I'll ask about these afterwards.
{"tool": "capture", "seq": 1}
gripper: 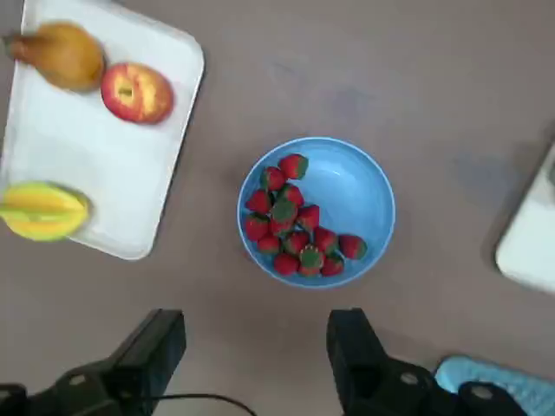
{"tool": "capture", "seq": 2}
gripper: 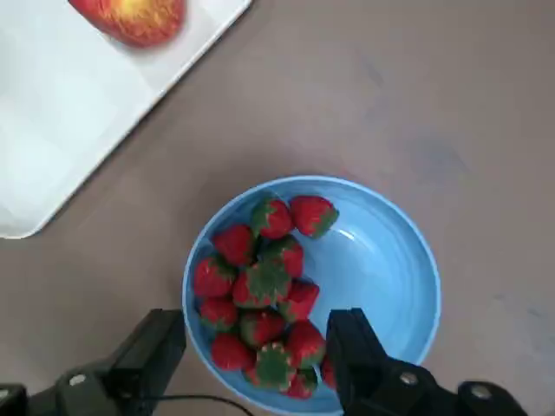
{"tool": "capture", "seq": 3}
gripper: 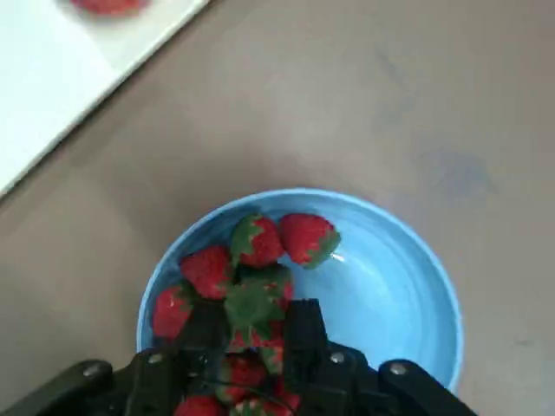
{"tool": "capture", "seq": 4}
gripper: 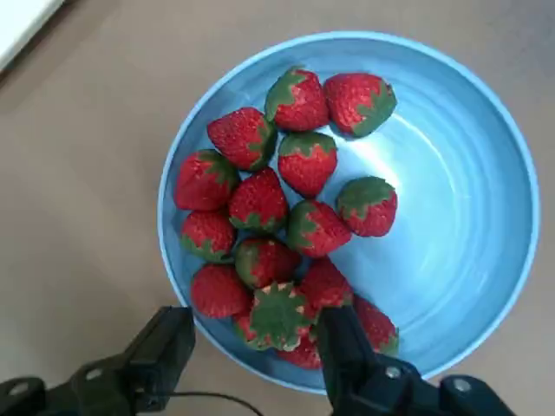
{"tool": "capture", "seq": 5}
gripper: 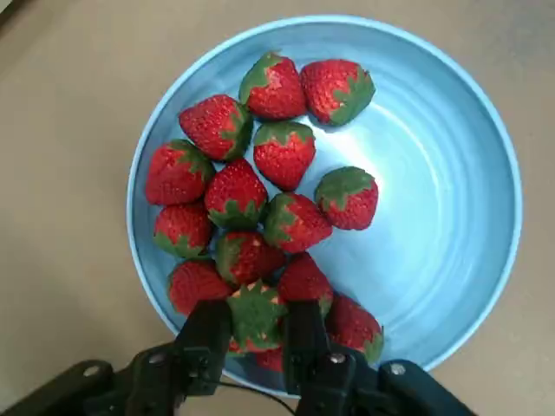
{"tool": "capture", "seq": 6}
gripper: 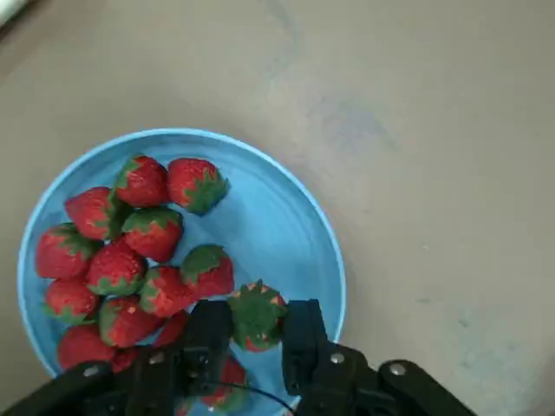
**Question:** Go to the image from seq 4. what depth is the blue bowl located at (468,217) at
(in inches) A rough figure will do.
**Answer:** 7 in

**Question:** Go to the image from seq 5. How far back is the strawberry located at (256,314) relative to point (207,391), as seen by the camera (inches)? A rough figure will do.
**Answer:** 1 in

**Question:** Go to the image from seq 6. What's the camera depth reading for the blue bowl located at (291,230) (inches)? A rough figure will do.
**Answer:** 8 in

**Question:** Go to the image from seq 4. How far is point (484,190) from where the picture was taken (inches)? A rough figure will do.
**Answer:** 7 in

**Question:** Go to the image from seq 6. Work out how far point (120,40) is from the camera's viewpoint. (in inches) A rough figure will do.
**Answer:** 8 in

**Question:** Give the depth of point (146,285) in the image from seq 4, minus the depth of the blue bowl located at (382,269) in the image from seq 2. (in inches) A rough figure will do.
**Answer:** -2 in

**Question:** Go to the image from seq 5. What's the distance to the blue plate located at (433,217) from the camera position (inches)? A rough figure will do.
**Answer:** 7 in

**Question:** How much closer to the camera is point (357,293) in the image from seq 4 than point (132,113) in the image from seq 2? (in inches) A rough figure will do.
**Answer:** 2 in

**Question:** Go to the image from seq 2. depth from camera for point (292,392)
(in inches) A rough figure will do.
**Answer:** 11 in

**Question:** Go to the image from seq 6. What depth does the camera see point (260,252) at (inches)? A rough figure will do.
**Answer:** 9 in

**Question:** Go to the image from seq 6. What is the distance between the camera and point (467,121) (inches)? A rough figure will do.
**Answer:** 8 in

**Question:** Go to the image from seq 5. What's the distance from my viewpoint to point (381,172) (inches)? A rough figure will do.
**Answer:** 7 in

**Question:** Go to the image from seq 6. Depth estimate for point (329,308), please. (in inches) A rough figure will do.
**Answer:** 8 in

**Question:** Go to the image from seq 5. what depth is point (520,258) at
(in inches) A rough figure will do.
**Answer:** 8 in

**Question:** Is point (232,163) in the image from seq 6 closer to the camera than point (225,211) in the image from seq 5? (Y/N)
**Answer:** N

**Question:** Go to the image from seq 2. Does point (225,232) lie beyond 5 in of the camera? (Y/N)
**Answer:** Y

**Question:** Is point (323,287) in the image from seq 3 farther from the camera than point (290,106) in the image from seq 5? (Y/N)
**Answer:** Y

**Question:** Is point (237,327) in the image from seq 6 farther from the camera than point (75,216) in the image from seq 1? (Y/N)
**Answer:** N

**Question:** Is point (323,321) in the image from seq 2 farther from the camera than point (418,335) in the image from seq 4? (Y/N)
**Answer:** Y

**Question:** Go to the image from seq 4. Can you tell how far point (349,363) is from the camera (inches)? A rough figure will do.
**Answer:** 4 in

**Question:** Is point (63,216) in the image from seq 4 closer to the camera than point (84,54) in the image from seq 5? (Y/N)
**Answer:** N

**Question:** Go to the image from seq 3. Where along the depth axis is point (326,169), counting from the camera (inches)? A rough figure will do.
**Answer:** 8 in

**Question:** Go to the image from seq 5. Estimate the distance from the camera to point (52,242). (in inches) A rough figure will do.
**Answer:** 8 in

